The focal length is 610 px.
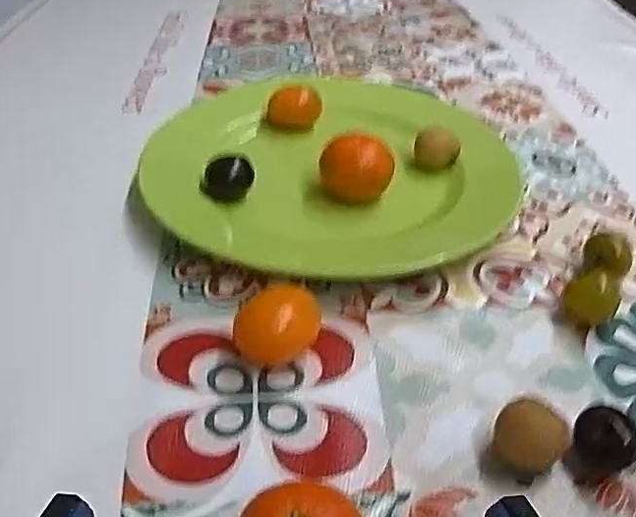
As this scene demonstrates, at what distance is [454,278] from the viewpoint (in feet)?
0.964

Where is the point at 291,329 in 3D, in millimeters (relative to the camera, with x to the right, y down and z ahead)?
(-10, 28, 237)

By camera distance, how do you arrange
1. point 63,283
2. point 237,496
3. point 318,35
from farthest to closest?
point 318,35, point 63,283, point 237,496

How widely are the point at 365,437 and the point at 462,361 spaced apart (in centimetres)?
5.9

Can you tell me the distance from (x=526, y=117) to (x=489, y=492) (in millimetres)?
328

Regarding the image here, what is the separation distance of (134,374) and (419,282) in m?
0.141

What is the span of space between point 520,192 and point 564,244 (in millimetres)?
39

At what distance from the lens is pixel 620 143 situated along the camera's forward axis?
43.2cm

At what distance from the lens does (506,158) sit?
0.351 metres

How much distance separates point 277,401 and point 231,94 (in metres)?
0.248

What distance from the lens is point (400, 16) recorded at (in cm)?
63.9

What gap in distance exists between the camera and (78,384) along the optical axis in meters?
0.239

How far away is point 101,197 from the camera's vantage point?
35.0 cm

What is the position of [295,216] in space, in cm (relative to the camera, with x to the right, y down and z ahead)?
(-1.2, -2.2, 32.3)

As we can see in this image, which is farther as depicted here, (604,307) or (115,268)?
(115,268)

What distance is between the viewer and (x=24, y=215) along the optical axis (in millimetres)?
338

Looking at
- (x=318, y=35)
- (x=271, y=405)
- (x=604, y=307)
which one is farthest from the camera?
(x=318, y=35)

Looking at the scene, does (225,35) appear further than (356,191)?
Yes

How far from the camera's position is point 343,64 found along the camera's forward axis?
0.513m

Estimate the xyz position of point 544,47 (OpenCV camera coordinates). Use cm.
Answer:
(24.4, -23.4, 59.8)

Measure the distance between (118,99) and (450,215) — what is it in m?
0.293

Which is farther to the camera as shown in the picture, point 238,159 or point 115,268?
point 238,159

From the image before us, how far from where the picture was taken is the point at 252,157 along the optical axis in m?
0.370
